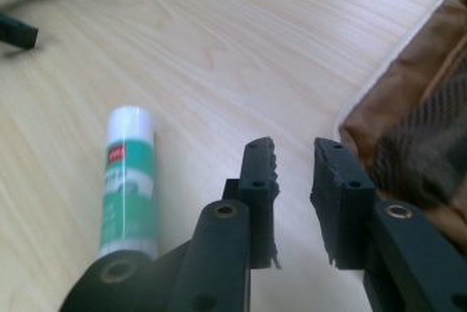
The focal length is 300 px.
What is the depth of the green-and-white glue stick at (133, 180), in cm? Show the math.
Real size ≈ 2.4 cm
Edges: (105, 180), (154, 181)
Size in pixels = √((154 − 105)² + (181 − 180)²) = 49 px
Depth = focal length × real size / size in pixels = 300 × 2.4 / 49 = 14.7 cm
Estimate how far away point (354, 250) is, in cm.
7.7
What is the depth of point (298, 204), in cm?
16.2
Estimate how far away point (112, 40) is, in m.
0.266
